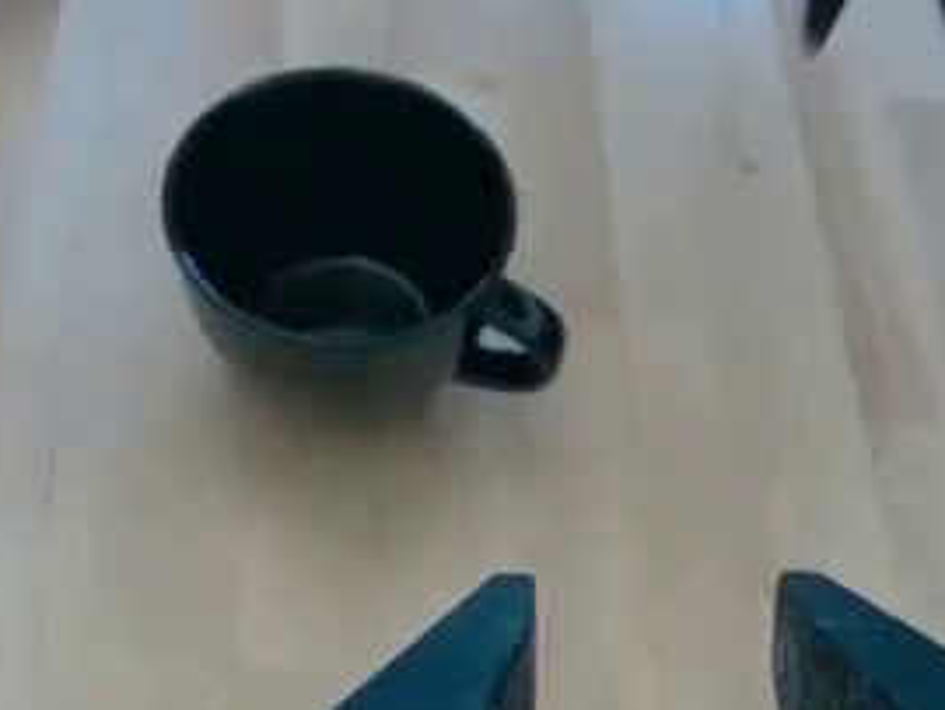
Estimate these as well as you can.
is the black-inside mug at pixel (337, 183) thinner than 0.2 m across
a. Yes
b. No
a
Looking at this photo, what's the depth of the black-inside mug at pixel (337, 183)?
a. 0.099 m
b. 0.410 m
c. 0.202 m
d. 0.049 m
b
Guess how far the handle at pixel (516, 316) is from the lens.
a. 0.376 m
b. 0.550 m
a
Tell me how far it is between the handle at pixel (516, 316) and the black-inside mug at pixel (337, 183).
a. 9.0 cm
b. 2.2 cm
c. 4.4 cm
a
